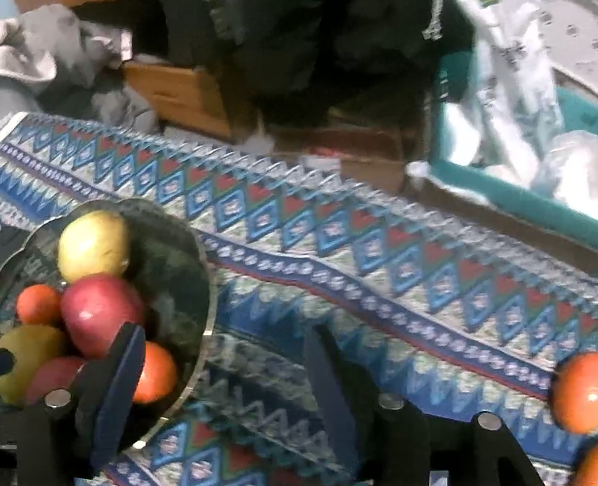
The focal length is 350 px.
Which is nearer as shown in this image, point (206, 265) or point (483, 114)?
point (206, 265)

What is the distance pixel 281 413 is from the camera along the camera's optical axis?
0.22m

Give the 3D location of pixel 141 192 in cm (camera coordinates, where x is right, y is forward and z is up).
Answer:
(-16.6, 34.8, 5.4)

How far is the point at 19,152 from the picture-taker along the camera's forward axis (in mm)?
380

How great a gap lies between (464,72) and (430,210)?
29.8cm

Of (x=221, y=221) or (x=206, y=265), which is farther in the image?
(x=221, y=221)

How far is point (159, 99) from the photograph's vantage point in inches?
32.60

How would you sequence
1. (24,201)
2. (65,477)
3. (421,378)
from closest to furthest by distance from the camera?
(65,477)
(421,378)
(24,201)

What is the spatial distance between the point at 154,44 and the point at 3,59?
0.51m

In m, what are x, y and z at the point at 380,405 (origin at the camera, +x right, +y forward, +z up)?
(0.022, 0.079, -0.039)

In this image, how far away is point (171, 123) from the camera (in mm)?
892

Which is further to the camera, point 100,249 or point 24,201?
point 24,201

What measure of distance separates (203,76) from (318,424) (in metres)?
0.73

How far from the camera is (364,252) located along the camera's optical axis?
28.1 cm

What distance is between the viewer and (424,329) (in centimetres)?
26.4

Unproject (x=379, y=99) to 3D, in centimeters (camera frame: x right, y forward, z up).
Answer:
(19.7, 76.3, 32.5)

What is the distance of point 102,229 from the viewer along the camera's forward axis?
0.862 ft

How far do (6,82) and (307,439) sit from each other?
0.66 meters

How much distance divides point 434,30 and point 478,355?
350 mm

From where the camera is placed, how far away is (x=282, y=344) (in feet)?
0.80

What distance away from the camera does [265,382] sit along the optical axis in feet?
0.75

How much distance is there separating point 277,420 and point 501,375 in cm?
18.6

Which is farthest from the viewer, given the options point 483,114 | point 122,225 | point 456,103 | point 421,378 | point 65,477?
point 456,103
